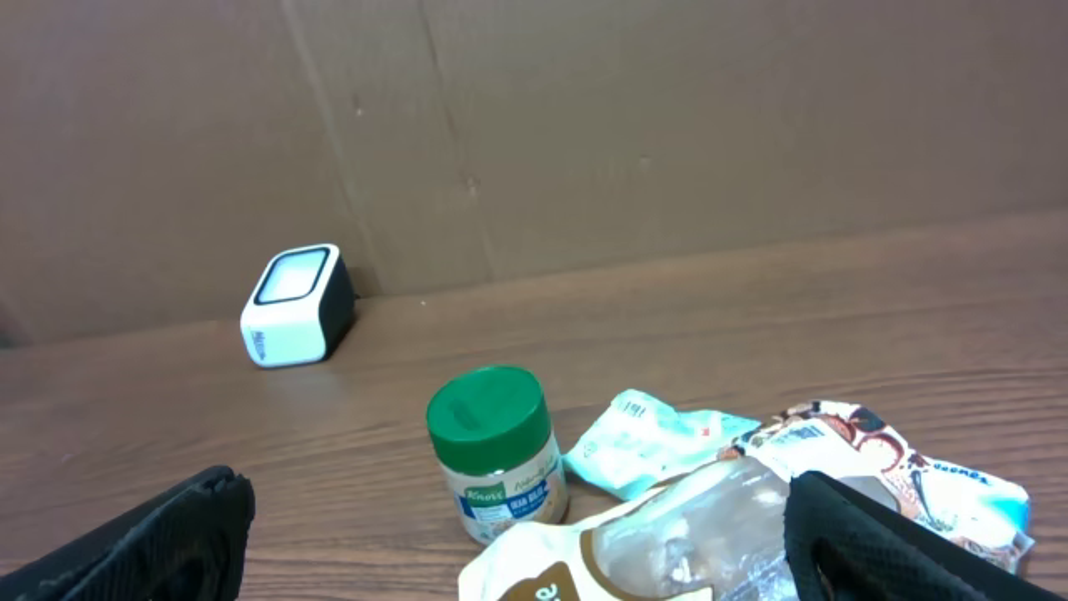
How far apart, point to point, are the teal packet at column 658, row 444 and the white barcode scanner at column 297, row 306? (in centimeters)
Answer:
39.1 cm
How far apart, point to point, are the green-lidded jar at column 489, row 451 and the colourful wrapper at column 885, row 458? (in centimeters)
Answer:
18.1 cm
Between the colourful wrapper and the white barcode scanner, which is at greater depth?
Answer:
The white barcode scanner
